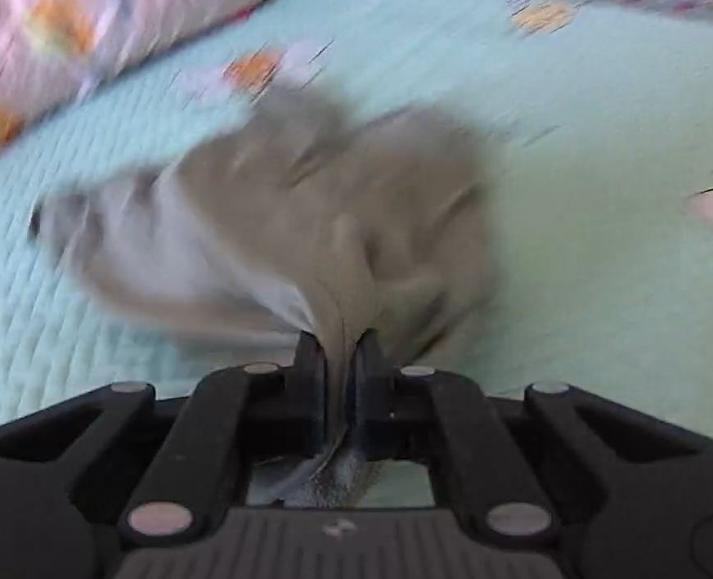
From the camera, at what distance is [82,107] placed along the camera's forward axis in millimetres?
663

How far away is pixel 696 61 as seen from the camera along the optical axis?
0.595 meters

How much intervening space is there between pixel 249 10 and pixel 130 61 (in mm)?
241

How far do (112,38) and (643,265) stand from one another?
63.7 cm

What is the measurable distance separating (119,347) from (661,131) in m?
0.481

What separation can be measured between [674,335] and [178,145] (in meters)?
0.461

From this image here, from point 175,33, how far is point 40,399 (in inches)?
22.51

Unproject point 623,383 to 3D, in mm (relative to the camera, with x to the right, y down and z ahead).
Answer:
(147, 56, 315)

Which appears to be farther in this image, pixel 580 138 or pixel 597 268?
pixel 580 138

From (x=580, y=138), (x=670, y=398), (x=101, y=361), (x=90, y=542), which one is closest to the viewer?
(x=90, y=542)

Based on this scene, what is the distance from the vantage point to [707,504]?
0.053 m

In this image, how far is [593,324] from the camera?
349 millimetres

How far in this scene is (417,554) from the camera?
5.2 cm

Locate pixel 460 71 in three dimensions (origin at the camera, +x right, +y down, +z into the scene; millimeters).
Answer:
(114, -233, 624)

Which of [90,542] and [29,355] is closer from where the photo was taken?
[90,542]

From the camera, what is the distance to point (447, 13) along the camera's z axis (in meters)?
0.764

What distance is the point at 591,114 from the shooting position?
52.8 centimetres

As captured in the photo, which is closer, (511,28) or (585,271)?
(585,271)

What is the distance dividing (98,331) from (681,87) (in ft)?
1.945

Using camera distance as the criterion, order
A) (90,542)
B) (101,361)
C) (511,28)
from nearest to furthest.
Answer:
(90,542) < (101,361) < (511,28)

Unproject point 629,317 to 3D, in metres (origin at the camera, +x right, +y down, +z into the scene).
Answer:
(0.166, 0.021, 0.348)

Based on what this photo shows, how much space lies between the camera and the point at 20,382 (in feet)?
1.161

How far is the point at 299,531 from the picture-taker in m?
0.054
